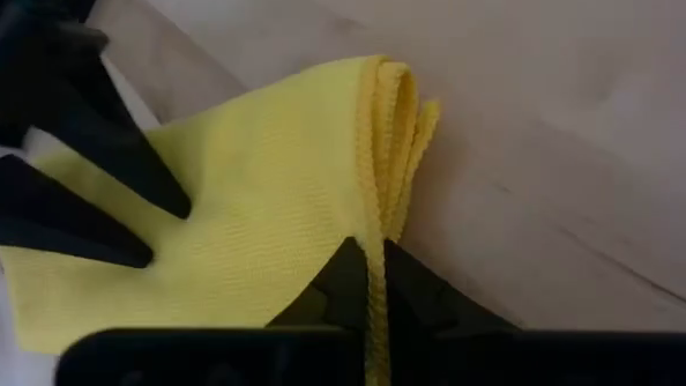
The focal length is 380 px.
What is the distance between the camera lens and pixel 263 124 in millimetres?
139

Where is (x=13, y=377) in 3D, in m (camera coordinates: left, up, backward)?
(0.206, -0.115, -0.230)

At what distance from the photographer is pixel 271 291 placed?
0.131m

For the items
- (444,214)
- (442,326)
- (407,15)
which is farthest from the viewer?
(407,15)

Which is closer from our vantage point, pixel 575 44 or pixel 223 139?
pixel 575 44

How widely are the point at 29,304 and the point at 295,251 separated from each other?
16.3 centimetres

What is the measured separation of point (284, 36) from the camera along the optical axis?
167 millimetres

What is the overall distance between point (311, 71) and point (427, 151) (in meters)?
0.049

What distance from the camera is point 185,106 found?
0.194 meters

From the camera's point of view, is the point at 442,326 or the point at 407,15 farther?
the point at 407,15

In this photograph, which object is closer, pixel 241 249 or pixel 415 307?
pixel 415 307

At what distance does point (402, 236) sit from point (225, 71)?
0.405ft

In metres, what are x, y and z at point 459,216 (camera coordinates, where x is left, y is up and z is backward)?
(-0.035, -0.007, -0.114)

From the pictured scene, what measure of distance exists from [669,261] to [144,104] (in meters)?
0.240

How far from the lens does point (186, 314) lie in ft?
0.485

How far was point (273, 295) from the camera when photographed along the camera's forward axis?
131 mm

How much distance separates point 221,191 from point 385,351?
94 millimetres

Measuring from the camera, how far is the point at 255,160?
14.0 centimetres

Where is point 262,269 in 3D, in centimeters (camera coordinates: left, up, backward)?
(2.9, -2.8, -13.4)

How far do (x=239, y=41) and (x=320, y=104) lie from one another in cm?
8.6

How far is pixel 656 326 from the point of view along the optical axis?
0.086 metres

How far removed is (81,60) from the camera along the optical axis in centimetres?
13.7

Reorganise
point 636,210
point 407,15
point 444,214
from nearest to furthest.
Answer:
point 636,210
point 444,214
point 407,15
